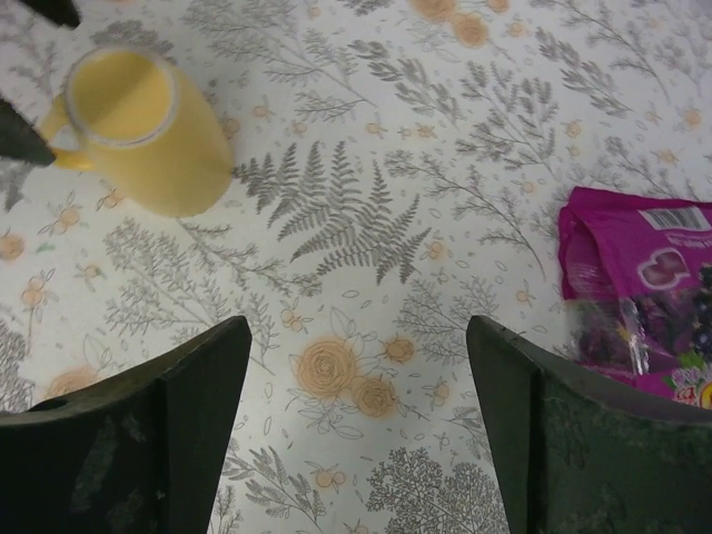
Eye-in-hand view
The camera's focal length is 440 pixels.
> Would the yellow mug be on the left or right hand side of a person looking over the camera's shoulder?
Left
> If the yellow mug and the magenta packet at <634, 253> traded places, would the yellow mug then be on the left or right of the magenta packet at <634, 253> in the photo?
Right
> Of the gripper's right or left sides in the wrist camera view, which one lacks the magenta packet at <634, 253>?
Left
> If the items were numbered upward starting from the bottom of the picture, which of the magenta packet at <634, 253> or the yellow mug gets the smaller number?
The magenta packet
